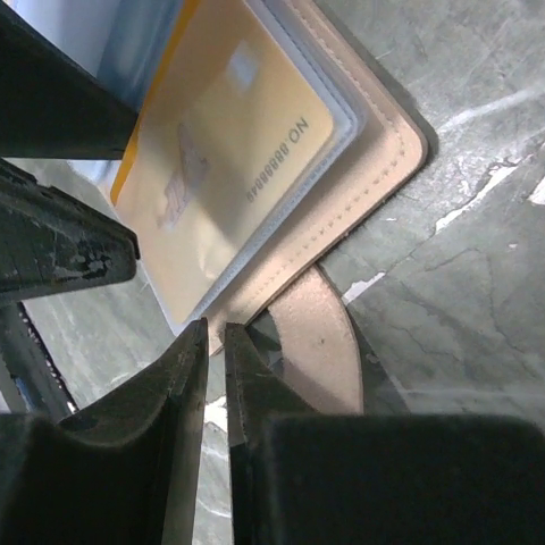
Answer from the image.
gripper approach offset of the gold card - 2.0 cm
